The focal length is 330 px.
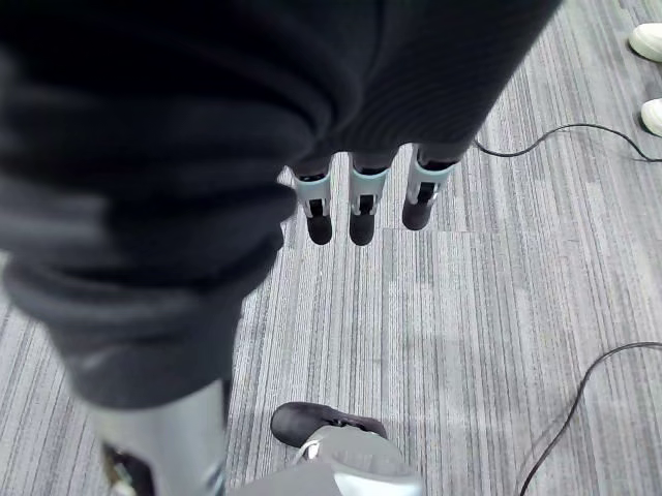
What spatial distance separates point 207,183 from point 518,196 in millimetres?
831

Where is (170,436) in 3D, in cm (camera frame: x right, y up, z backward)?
(-5.1, -6.1, -11.5)

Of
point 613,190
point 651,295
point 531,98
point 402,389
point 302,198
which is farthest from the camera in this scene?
point 531,98

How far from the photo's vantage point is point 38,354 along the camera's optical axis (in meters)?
0.575

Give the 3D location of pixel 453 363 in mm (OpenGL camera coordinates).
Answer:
(249, -180, -591)

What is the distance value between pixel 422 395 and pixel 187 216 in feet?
1.974

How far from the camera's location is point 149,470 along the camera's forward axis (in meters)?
0.122

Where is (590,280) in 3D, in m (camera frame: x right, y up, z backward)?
(0.552, -0.034, -0.657)

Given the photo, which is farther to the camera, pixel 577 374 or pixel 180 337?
pixel 577 374

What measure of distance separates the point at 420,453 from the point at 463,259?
0.369 metres

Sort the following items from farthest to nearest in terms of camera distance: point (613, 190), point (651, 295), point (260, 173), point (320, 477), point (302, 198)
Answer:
1. point (613, 190)
2. point (651, 295)
3. point (320, 477)
4. point (302, 198)
5. point (260, 173)

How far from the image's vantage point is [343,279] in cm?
65.0

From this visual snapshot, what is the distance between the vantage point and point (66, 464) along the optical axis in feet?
1.730

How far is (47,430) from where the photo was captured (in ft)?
1.783

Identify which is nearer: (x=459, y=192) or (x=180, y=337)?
(x=180, y=337)

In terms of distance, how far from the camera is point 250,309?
62.6 cm

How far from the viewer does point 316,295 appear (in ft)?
2.090

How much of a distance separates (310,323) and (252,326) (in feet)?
0.357

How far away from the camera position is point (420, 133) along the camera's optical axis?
0.092m

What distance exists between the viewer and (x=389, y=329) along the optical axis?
613 mm

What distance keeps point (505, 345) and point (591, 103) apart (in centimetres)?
71.0

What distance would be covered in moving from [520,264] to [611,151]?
41.9cm
